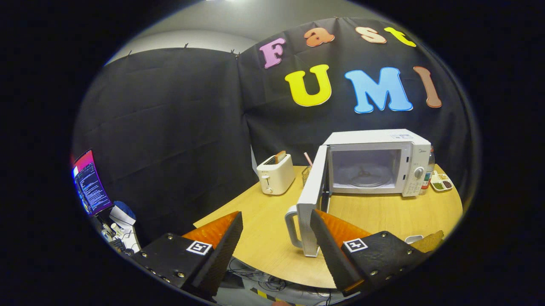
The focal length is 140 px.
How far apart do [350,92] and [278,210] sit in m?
0.793

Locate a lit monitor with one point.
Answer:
[90, 182]

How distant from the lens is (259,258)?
29.6 cm

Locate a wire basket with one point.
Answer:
(306, 174)

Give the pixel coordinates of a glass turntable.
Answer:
[366,176]

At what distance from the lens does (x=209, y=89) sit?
0.814 metres

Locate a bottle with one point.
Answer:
[428,176]

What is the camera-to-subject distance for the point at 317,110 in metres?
0.796

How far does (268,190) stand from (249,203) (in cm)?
11.6

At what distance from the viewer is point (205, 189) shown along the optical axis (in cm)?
83.7

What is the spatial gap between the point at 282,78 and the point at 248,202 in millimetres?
928

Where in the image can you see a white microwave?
(383, 163)

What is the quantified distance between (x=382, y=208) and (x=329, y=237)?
1.418ft

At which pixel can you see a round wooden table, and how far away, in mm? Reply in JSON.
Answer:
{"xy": [264, 229], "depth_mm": 423}

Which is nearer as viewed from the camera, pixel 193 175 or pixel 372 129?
pixel 372 129

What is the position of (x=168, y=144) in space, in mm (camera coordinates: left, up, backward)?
(639, 97, -645)

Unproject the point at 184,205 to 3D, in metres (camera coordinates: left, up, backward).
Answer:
(0.595, -0.348, -0.708)

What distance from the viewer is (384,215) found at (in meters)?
0.311

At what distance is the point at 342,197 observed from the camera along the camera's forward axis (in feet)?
1.569

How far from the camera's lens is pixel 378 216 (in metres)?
0.320

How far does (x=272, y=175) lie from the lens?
60.6 centimetres

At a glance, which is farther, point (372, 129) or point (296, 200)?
point (372, 129)
